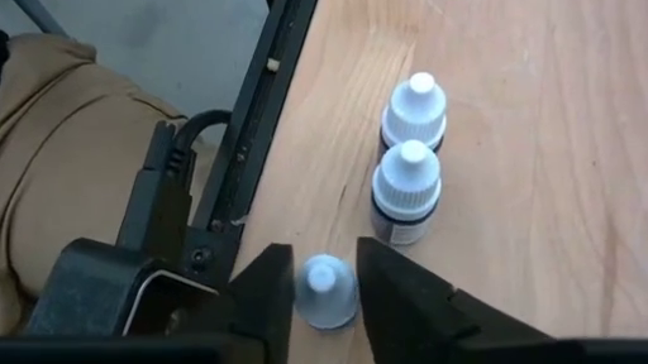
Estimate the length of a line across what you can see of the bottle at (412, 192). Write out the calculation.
Actual size ≈ 1.7 cm
Endpoints: (372, 192), (439, 192)
Size in pixels = 439 − 372 = 67 px
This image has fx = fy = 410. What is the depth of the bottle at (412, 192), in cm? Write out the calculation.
Distance from the camera = focal length × actual size ÷ size in pixels = 410 × 1.7 ÷ 67 = 10.4 cm
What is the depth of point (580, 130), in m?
0.137
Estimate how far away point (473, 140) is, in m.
0.142
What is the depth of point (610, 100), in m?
0.139
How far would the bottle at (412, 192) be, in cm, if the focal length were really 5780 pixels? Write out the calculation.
Distance from the camera = focal length × actual size ÷ size in pixels = 5780 × 1.7 ÷ 67 = 146.7 cm
